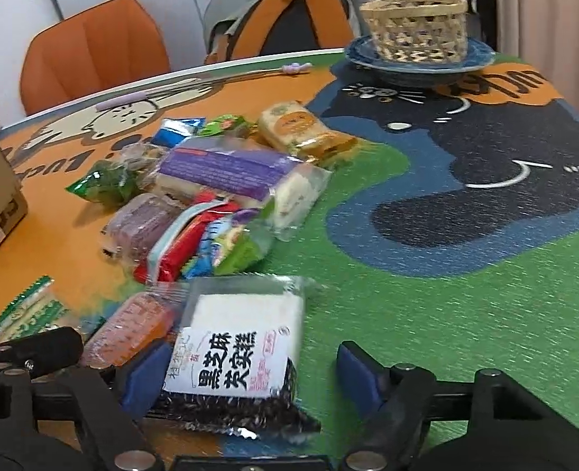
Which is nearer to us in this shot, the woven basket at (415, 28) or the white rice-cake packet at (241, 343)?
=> the white rice-cake packet
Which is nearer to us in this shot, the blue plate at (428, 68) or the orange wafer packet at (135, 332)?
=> the orange wafer packet
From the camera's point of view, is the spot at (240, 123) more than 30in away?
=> no
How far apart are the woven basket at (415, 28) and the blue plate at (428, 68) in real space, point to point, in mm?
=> approximately 43mm
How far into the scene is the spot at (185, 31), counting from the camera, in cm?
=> approximately 107.7cm
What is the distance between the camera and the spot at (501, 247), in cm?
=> approximately 19.7cm
